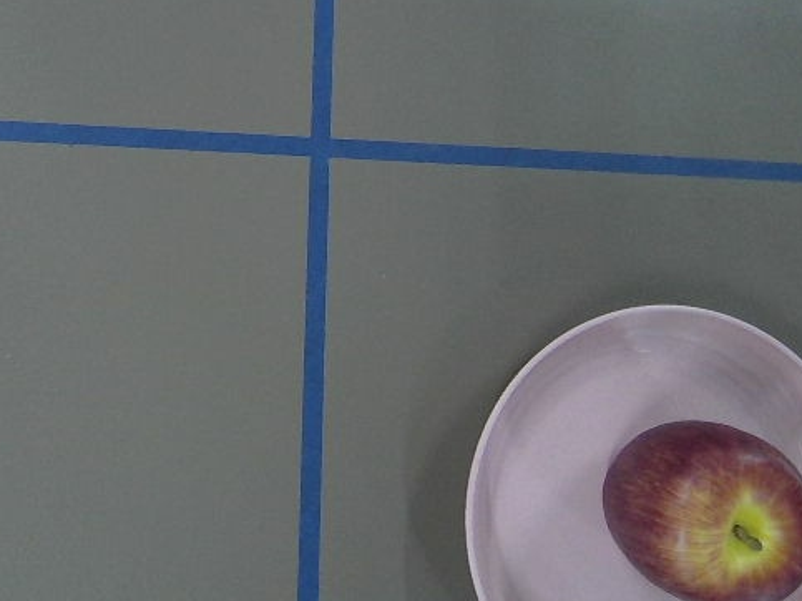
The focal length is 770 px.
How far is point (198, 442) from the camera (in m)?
0.369
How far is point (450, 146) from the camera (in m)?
0.395
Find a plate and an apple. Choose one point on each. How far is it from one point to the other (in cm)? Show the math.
Plate: pixel (542, 475), depth ≈ 37.5 cm
Apple: pixel (711, 517), depth ≈ 31.2 cm
Offset across the image ≈ 4.9 cm
Depth offset = 37.5 - 31.2 = 6.3 cm
Straight-line distance = sqrt(offset across the image^2 + depth offset^2) = sqrt(4.9^2 + 6.3^2) = 8.0 cm
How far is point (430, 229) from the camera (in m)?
0.389
